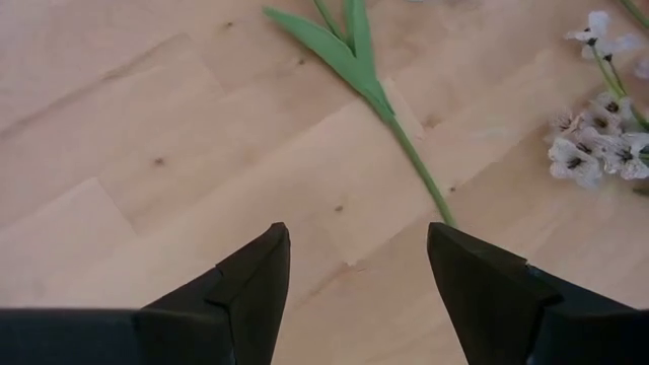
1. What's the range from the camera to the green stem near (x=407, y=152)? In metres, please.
around 0.230 metres
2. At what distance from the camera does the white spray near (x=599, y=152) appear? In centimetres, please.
around 22.5 centimetres
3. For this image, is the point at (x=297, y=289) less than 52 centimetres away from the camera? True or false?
true
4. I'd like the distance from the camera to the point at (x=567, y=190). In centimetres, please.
around 25.3 centimetres
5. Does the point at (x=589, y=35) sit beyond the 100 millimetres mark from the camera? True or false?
true
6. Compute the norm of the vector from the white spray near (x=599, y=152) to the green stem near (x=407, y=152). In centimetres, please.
around 13.3 centimetres
